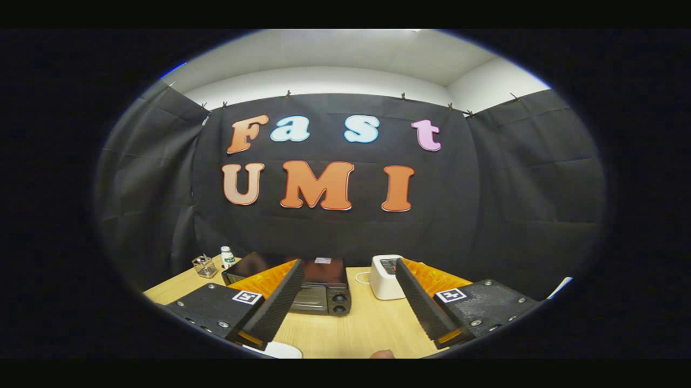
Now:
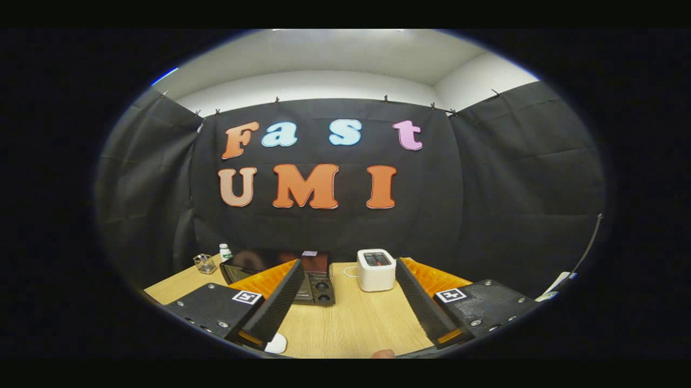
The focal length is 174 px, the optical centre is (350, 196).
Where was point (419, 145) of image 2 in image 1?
[437, 146]
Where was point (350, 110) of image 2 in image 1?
[366, 106]
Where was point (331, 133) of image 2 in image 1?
[347, 130]
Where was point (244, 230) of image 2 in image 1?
[248, 230]
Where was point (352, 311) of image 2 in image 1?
[368, 321]
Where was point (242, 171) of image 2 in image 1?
[248, 167]
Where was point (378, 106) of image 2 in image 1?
[395, 103]
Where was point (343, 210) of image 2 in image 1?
[357, 212]
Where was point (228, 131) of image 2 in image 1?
[234, 124]
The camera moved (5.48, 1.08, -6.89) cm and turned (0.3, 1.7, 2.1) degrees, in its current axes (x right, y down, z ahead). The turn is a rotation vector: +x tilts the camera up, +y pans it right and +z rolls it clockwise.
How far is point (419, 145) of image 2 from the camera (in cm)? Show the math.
In image 1: (437, 146)
Lens distortion: too large to triangulate
Estimated depth ~ 108.7 cm
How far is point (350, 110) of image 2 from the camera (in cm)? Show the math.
In image 1: (366, 106)
Lens distortion: too large to triangulate
Estimated depth ~ 105.5 cm
